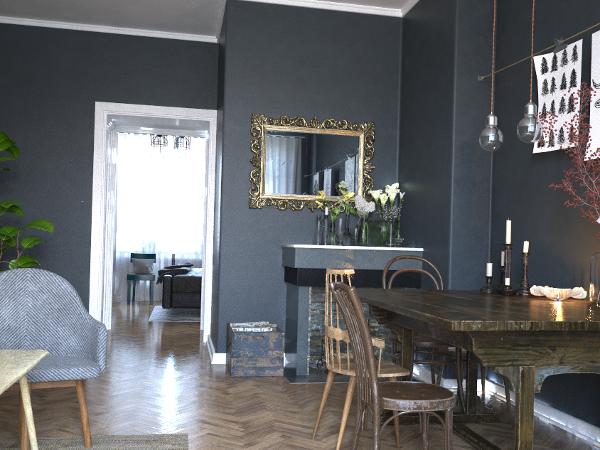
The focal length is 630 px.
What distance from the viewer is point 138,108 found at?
6.10m

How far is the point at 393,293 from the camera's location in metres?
3.17

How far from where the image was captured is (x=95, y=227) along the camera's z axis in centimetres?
599

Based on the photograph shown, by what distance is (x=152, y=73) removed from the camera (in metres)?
6.17

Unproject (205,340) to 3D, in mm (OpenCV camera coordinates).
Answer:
(-929, 1135, 6156)

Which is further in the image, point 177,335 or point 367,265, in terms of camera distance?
point 177,335

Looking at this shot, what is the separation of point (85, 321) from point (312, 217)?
261cm

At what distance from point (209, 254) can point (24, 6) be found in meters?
2.74

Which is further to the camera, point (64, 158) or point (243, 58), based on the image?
point (64, 158)

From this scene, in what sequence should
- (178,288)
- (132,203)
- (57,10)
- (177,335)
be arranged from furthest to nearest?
(132,203)
(178,288)
(177,335)
(57,10)

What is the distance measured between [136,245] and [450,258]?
726 centimetres

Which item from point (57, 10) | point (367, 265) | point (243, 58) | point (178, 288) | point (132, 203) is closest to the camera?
point (367, 265)

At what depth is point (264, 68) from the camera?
522cm

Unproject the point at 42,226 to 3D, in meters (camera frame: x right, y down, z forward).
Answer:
(-1.91, 0.01, 4.70)

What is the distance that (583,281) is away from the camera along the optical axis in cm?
332

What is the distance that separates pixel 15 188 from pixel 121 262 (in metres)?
4.61

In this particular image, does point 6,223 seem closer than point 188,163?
Yes

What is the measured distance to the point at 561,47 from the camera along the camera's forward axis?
3.43 meters

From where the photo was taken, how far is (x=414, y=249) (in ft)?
15.6

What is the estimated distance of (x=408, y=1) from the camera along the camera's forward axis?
5241 millimetres

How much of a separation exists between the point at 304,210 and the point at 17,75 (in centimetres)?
302

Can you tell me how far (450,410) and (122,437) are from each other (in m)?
1.62

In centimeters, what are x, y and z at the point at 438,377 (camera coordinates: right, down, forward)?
(91, 101, 412)
